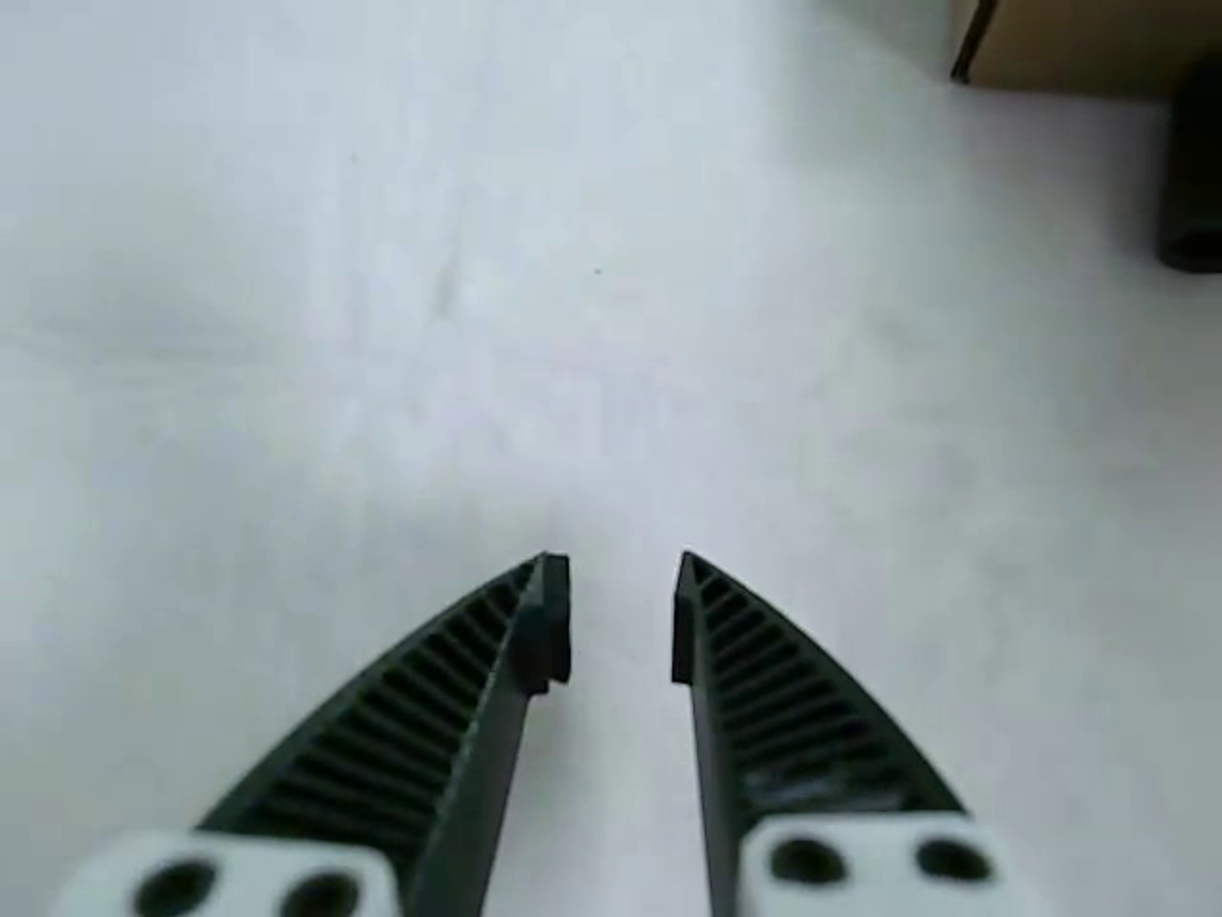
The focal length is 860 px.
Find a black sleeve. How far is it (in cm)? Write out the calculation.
Location: (1192, 191)
Opposite edges: (1189, 67), (1189, 272)
Size in pixels = 272 − 67 = 205 px
True size ≈ 3.9 cm
Depth = focal length × true size ÷ size in pixels = 860 × 3.9 ÷ 205 = 16.4 cm
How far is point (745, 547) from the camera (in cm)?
15.8
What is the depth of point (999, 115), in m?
0.180
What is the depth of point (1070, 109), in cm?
17.9
